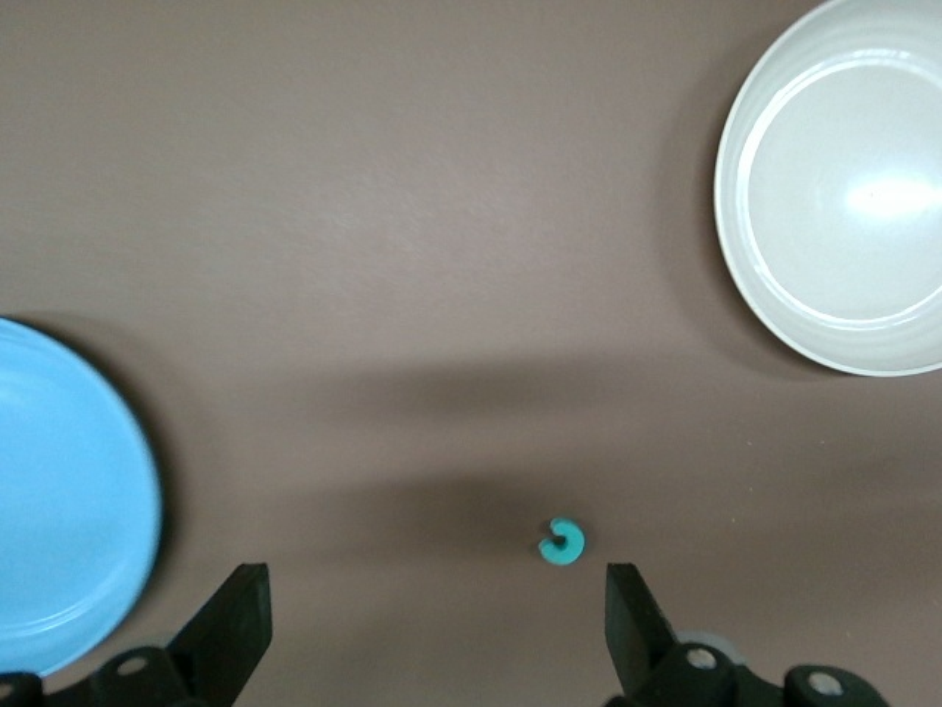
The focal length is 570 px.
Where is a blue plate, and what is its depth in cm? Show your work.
Pixel: (80, 486)
Endpoints: (80, 358), (80, 656)
Apparent span = 656 − 358 = 298 px
Physical span ≈ 15.8 cm
Distance from the camera = focal length × physical span / apparent span = 570 × 15.8 / 298 = 30.2 cm
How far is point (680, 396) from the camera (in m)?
0.325
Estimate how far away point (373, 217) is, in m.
0.305
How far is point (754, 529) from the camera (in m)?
0.336
